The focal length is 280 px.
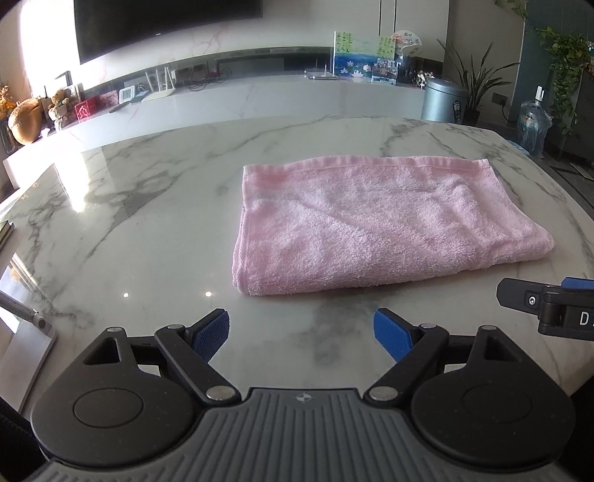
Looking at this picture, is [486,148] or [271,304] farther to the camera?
[486,148]

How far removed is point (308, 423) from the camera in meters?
0.05

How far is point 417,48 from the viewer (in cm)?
108.4

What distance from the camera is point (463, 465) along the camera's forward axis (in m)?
0.04

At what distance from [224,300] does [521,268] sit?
0.925ft

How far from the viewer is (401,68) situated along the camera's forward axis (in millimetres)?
1160

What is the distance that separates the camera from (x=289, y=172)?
29.5cm

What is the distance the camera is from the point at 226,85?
45.00 inches

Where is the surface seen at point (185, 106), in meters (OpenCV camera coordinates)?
(-0.599, -0.751, 1.168)

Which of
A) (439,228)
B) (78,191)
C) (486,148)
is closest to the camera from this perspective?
(439,228)

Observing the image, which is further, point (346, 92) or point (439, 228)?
point (346, 92)

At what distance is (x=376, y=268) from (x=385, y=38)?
1508 mm

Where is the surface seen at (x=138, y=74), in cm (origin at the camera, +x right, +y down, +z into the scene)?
(-97.5, -106.0, 115.9)

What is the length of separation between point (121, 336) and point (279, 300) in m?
0.12

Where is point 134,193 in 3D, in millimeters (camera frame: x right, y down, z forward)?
(-218, -78, 305)

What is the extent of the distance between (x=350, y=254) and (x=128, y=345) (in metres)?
0.16

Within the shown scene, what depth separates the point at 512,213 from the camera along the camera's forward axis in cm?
24.4

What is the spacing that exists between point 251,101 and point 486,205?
123.5 cm

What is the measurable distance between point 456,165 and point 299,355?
0.29 meters

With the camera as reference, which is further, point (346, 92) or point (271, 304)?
point (346, 92)

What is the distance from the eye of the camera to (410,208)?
0.823 ft

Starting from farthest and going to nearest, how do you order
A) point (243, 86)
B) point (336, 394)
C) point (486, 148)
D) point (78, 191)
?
point (243, 86) → point (486, 148) → point (78, 191) → point (336, 394)

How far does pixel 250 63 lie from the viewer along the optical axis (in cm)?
125.5
